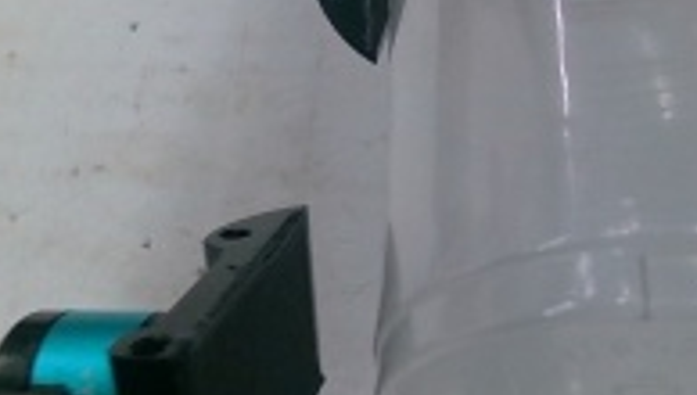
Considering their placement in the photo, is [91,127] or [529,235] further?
[91,127]

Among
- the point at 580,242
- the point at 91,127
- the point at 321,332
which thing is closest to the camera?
the point at 580,242

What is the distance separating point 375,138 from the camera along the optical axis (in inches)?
9.01

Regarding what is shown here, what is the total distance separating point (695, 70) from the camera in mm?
70

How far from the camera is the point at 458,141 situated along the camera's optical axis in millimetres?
75

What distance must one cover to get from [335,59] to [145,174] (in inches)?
2.49

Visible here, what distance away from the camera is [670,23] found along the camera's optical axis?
0.236 feet

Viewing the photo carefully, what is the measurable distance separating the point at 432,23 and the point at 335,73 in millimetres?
159

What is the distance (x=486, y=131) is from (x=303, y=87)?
0.168 m

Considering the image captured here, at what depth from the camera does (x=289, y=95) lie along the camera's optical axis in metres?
0.238

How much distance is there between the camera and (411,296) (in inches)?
2.89

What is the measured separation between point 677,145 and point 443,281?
0.082 ft

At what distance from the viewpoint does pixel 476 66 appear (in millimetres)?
76

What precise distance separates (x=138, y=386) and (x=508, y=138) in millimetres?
42

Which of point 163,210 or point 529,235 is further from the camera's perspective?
point 163,210

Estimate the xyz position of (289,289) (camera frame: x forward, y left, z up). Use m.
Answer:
(0.105, 0.007, -0.012)

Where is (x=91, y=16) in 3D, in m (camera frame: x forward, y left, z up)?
(0.256, 0.074, 0.054)

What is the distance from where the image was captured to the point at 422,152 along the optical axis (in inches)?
3.08

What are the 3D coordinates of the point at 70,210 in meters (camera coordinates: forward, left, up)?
(0.232, 0.074, -0.004)

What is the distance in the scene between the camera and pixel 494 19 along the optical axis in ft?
0.251

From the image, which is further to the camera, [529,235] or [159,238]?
[159,238]

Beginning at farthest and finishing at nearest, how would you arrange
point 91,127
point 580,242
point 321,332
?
point 91,127 → point 321,332 → point 580,242

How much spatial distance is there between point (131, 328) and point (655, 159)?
0.057 metres
